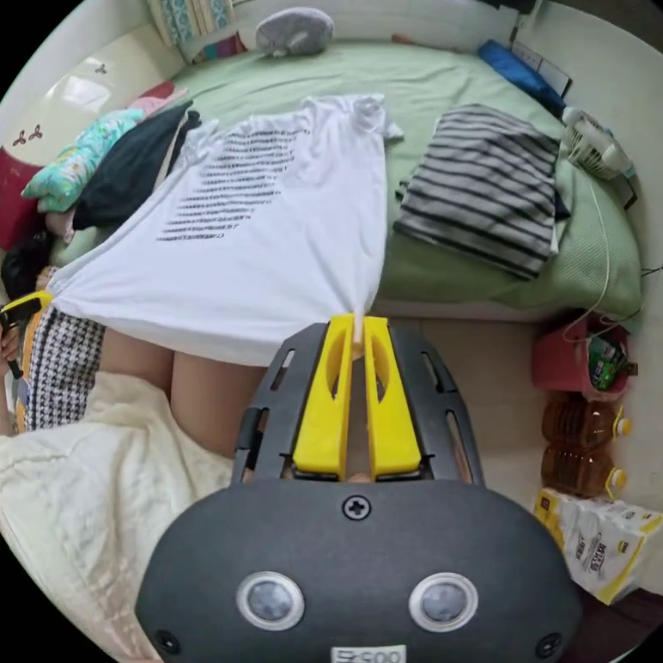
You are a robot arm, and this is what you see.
Query: Is the surface at (391,296) nearer the camera than the surface at (502,398), or is it the reverse?
Result: surface at (391,296)
Query: Looking from the camera, how much further away is the surface at (529,330) than the surface at (395,117) (centimetres)?
Result: 29
Query: Which sits in front relative to the camera, the surface at (430,439) or the surface at (521,331)?
Result: surface at (430,439)
Query: Camera distance of the surface at (458,273) (centimetres)?
Result: 34
Query: What's the distance between the surface at (521,331) and the surface at (458,273) (centimetres)?
Result: 61
Query: Find the real distance, not the image one, between the surface at (502,398) and the surface at (391,296). Report lengths in centimetres.
Result: 60
